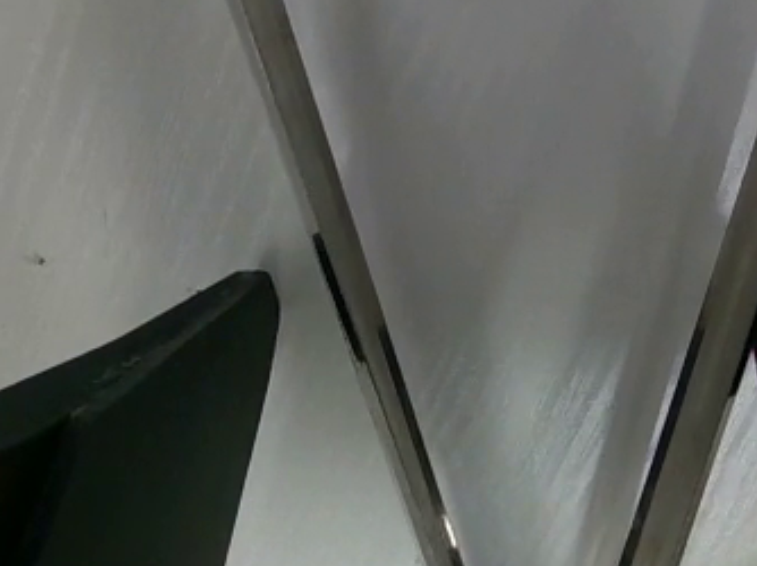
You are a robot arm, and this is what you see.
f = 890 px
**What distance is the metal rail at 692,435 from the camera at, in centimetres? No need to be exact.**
16

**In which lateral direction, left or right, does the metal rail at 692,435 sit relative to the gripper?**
right

